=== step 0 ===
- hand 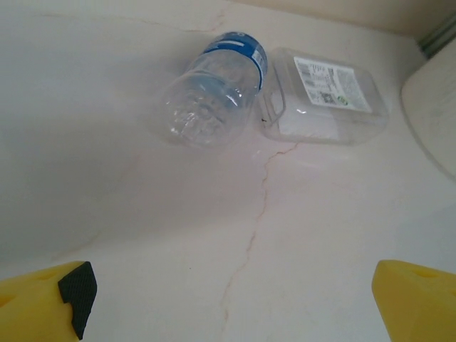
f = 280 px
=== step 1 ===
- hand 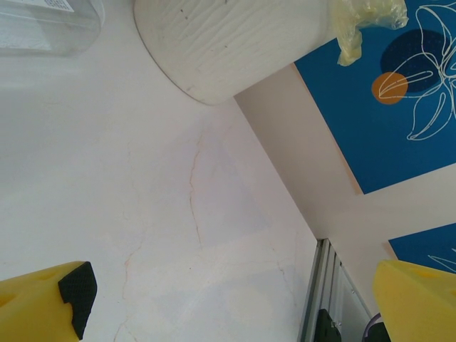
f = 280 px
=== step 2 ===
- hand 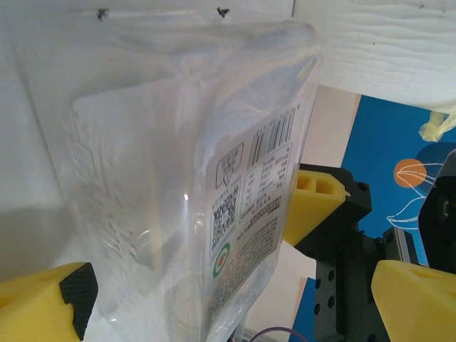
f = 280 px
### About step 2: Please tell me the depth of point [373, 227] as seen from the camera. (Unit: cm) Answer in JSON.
{"value_cm": 61.9}

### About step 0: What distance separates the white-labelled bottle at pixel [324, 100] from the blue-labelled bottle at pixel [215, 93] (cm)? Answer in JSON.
{"value_cm": 12.3}

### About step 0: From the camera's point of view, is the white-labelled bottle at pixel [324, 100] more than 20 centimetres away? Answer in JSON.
{"value": true}

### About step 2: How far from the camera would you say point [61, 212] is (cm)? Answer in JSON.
{"value_cm": 9.4}

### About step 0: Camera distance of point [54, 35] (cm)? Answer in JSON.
{"value_cm": 24.0}

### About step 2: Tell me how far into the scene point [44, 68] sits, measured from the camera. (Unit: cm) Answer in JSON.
{"value_cm": 7.6}

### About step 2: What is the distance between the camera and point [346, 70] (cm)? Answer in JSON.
{"value_cm": 37.2}

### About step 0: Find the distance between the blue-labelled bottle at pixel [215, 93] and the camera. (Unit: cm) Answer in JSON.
{"value_cm": 20.1}

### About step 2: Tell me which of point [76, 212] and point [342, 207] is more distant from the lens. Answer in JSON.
{"value": "point [342, 207]"}

